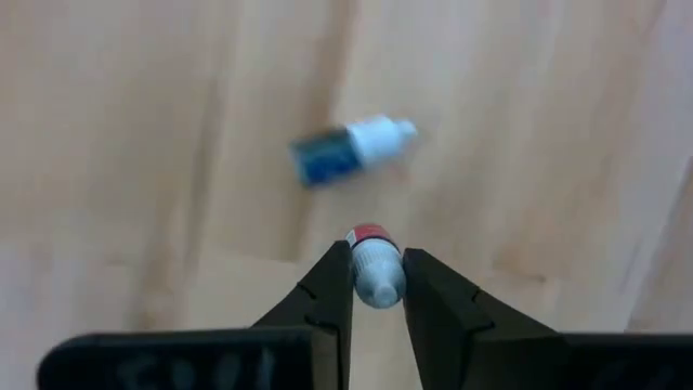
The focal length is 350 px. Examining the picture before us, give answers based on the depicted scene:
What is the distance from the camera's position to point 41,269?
0.446ft

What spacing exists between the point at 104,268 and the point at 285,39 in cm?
11.5

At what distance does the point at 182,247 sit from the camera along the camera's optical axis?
142mm

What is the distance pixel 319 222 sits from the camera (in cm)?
14.9

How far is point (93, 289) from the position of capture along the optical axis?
14.0cm

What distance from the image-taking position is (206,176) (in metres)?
0.14

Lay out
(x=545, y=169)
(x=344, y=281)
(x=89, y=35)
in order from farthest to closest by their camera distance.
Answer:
1. (x=545, y=169)
2. (x=89, y=35)
3. (x=344, y=281)

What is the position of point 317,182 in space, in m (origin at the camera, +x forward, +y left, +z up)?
(0.131, 0.012, 0.006)

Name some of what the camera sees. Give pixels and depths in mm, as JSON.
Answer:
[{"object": "red-capped bottle", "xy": [375, 265], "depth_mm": 94}, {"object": "blue bottle", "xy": [349, 151], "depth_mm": 128}]

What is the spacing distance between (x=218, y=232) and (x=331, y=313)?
0.10m

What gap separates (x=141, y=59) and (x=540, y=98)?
16.3cm

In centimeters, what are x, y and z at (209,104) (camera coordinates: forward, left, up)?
(13.4, 5.4, 3.6)

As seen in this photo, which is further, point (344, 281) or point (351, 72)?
point (351, 72)

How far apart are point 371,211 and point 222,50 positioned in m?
0.09

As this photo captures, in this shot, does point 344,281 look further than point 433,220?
No

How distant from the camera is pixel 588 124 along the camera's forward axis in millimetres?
159

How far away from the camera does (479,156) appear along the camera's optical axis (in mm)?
154

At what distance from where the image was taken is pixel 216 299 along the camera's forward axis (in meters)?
0.15
